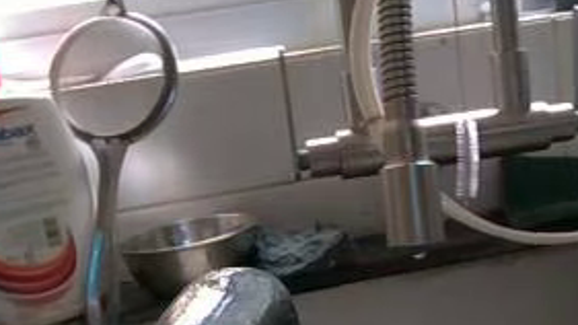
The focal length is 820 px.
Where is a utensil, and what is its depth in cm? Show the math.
Pixel: (169, 256)
Edges: (134, 275), (254, 219)
Span in pixels = √((254 − 134)² + (275 − 219)²) = 132 px
Real span ≈ 8.2 cm
Distance = focal length × real span / span in pixels = 820 × 8.2 / 132 = 50.9 cm
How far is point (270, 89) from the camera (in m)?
0.518
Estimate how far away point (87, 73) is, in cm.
50.1
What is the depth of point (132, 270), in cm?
49.4
